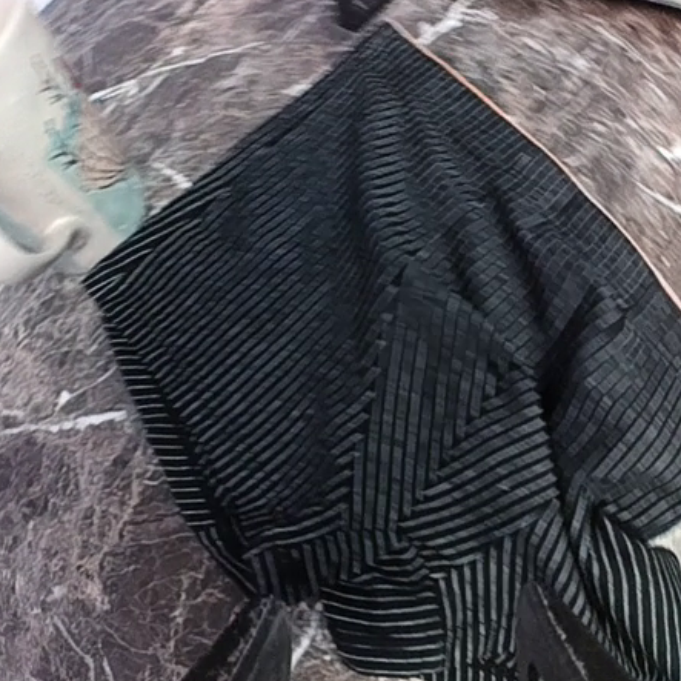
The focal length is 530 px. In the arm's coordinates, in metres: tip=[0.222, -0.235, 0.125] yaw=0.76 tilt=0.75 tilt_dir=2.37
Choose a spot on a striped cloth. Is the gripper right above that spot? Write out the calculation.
Striped cloth: pixel (409, 369)
Spot straight below the gripper: (414, 567)
Error right in the image ≈ 0.001 m
Error up in the image ≈ 0.078 m
Image right, in the arm's axes = (cos(yaw), sin(yaw)) = (cos(0.76), sin(0.76)) = (0.725, 0.689)
Image up, in the arm's axes = (-sin(yaw), cos(yaw)) = (-0.689, 0.725)
Move = error right × image right + error up × image up = 0.001 × (0.725, 0.689) + 0.078 × (-0.689, 0.725) = (-0.053, 0.057) m
New position = tip + move = (0.222, -0.235) + (-0.053, 0.057) = (0.169, -0.178) m
Distance to move = √((-0.053)² + 0.057²) = 0.078 m
Lined up (within 0.02 m)? 0.078 ≥ 0.02, so no
